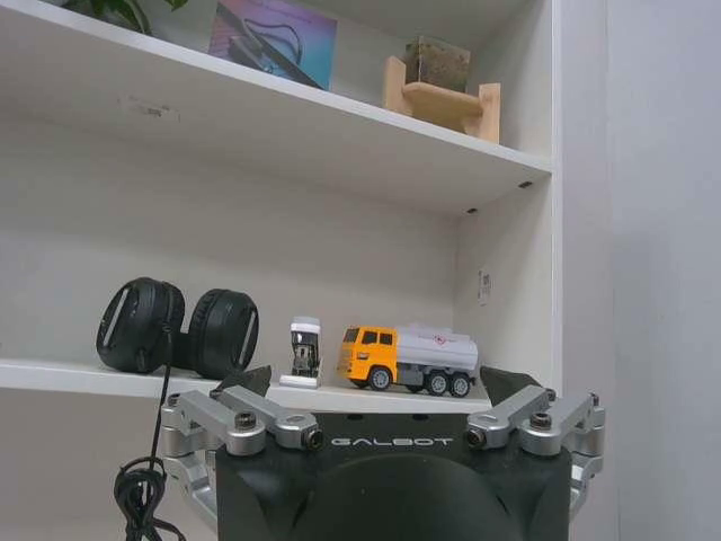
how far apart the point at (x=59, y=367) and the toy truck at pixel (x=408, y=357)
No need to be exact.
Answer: 402 millimeters
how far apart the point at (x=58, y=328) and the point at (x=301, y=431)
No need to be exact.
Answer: 598 millimeters
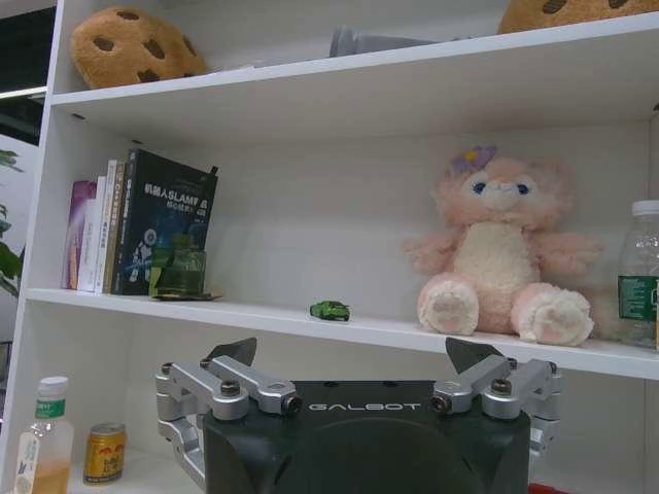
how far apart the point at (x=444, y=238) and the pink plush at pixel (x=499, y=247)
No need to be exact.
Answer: 76 millimeters
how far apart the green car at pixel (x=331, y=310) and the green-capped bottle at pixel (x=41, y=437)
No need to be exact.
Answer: 498 millimeters
